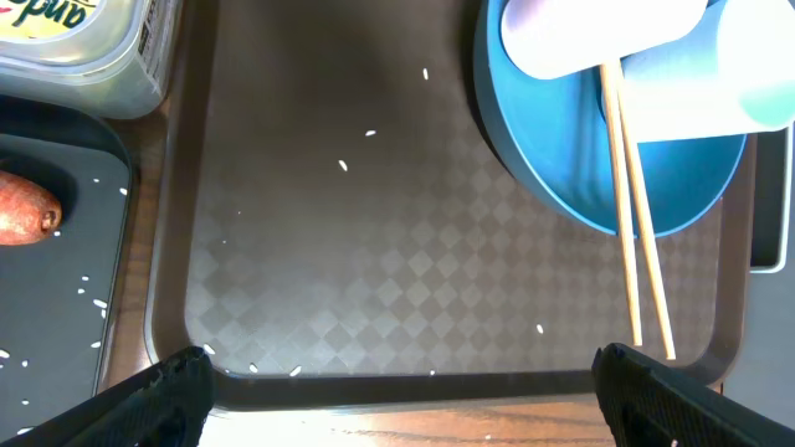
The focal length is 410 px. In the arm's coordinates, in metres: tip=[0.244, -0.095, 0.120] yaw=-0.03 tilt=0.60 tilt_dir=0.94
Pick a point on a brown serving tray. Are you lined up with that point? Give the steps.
Brown serving tray: pixel (372, 224)
Spot straight below the gripper: (311, 294)
Offset right in the picture ≈ 0.032 m
Offset up in the picture ≈ 0.038 m
Picture right, in the arm's axes = (cos(yaw), sin(yaw)) = (cos(-0.03), sin(-0.03)) = (1.000, -0.030)
Picture up, in the arm's axes = (-sin(yaw), cos(yaw)) = (0.030, 1.000)
Move = offset right * picture right + offset up * picture up = 0.032 * (1.000, -0.030) + 0.038 * (0.030, 1.000) = (0.033, 0.037) m
Target = tip + move = (0.244, -0.095) + (0.033, 0.037) = (0.277, -0.058) m
Length of the move = sqrt(0.033^2 + 0.037^2) = 0.050 m
Lined up (within 0.02 m)? 0.050 >= 0.02, so no
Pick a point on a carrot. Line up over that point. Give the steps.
Carrot: pixel (25, 207)
Spot straight below the gripper: (311, 294)
Offset right in the picture ≈ -0.113 m
Offset up in the picture ≈ 0.041 m
Picture right, in the arm's axes = (cos(yaw), sin(yaw)) = (cos(-0.03), sin(-0.03)) = (1.000, -0.030)
Picture up, in the arm's axes = (-sin(yaw), cos(yaw)) = (0.030, 1.000)
Move = offset right * picture right + offset up * picture up = -0.113 * (1.000, -0.030) + 0.041 * (0.030, 1.000) = (-0.112, 0.044) m
Target = tip + move = (0.244, -0.095) + (-0.112, 0.044) = (0.132, -0.051) m
Length of the move = sqrt((-0.112)^2 + 0.044^2) = 0.120 m
Lined up before the move (within 0.02 m)? 0.120 >= 0.02, so no
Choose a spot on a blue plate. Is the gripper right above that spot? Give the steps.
Blue plate: pixel (584, 174)
Spot straight below the gripper: (311, 294)
Offset right in the picture ≈ 0.180 m
Offset up in the picture ≈ 0.074 m
Picture right, in the arm's axes = (cos(yaw), sin(yaw)) = (cos(-0.03), sin(-0.03)) = (1.000, -0.030)
Picture up, in the arm's axes = (-sin(yaw), cos(yaw)) = (0.030, 1.000)
Move = offset right * picture right + offset up * picture up = 0.180 * (1.000, -0.030) + 0.074 * (0.030, 1.000) = (0.182, 0.069) m
Target = tip + move = (0.244, -0.095) + (0.182, 0.069) = (0.426, -0.026) m
Length of the move = sqrt(0.182^2 + 0.069^2) = 0.195 m
Lined up (within 0.02 m)? 0.195 >= 0.02, so no
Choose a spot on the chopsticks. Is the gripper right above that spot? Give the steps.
Chopsticks: pixel (627, 224)
Spot straight below the gripper: (311, 294)
Offset right in the picture ≈ 0.159 m
Offset up in the picture ≈ 0.039 m
Picture right, in the arm's axes = (cos(yaw), sin(yaw)) = (cos(-0.03), sin(-0.03)) = (1.000, -0.030)
Picture up, in the arm's axes = (-sin(yaw), cos(yaw)) = (0.030, 1.000)
Move = offset right * picture right + offset up * picture up = 0.159 * (1.000, -0.030) + 0.039 * (0.030, 1.000) = (0.160, 0.034) m
Target = tip + move = (0.244, -0.095) + (0.160, 0.034) = (0.404, -0.061) m
Length of the move = sqrt(0.160^2 + 0.034^2) = 0.164 m
Lined up (within 0.02 m)? 0.164 >= 0.02, so no
